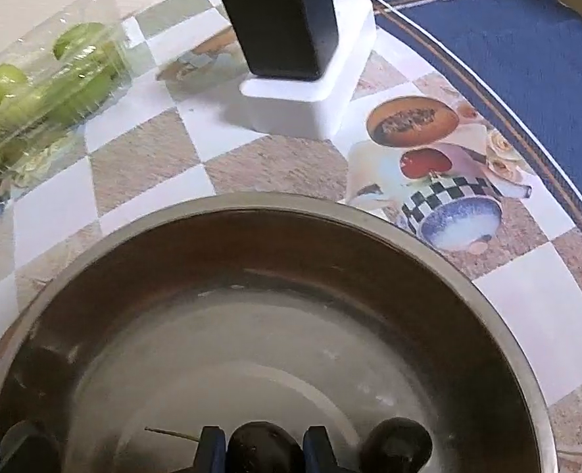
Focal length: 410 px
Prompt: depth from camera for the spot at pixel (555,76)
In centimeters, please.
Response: 22.1 centimeters

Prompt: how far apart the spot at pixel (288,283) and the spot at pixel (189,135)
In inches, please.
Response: 4.8 inches

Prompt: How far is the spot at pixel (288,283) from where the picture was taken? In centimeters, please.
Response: 16.6 centimeters

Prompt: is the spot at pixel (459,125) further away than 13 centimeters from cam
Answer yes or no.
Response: yes

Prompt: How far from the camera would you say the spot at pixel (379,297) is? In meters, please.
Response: 0.150 meters

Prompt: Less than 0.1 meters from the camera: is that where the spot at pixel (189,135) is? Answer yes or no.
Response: no

